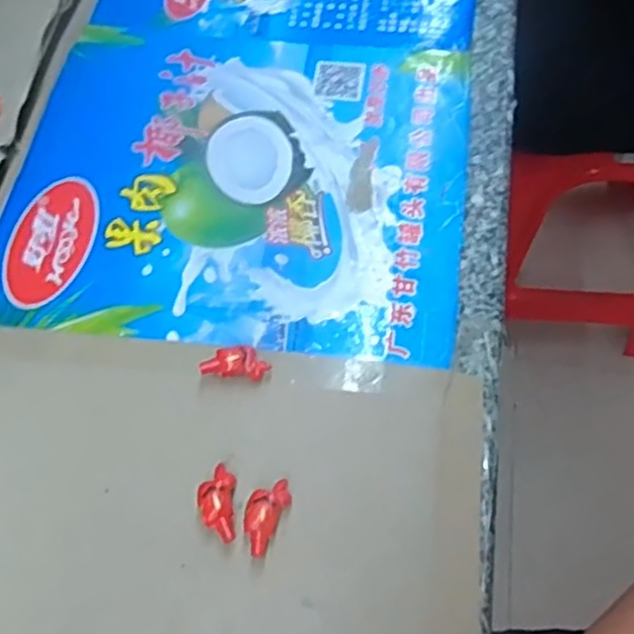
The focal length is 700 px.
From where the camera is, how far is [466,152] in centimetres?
47.1

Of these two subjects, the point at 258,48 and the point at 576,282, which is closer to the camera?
the point at 258,48

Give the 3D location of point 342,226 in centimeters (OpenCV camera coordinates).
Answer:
(1.6, -5.7, 43.9)

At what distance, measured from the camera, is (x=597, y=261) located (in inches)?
50.88

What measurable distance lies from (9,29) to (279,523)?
0.398 meters

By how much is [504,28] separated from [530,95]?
262 mm

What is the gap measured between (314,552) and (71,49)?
0.405 m

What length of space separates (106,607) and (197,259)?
0.202m

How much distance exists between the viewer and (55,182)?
18.49 inches

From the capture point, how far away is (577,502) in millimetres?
1125

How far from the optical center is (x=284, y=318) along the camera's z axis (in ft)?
1.358

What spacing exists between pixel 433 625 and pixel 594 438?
907 mm

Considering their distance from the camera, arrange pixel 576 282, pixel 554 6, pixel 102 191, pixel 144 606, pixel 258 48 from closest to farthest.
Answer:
pixel 144 606
pixel 102 191
pixel 258 48
pixel 554 6
pixel 576 282

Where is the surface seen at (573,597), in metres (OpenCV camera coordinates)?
(0.393, 0.431, 1.072)

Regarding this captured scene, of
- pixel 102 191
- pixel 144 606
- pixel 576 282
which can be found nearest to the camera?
pixel 144 606

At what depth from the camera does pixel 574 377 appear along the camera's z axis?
116.3cm

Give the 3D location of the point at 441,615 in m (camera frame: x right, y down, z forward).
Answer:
(0.061, 0.147, 0.344)

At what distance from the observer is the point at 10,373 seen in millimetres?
407

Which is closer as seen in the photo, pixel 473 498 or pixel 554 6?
pixel 473 498

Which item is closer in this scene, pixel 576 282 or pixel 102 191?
pixel 102 191

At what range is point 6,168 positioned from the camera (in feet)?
1.554

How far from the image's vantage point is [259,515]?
34.6 centimetres

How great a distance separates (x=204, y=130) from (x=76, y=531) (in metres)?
0.273
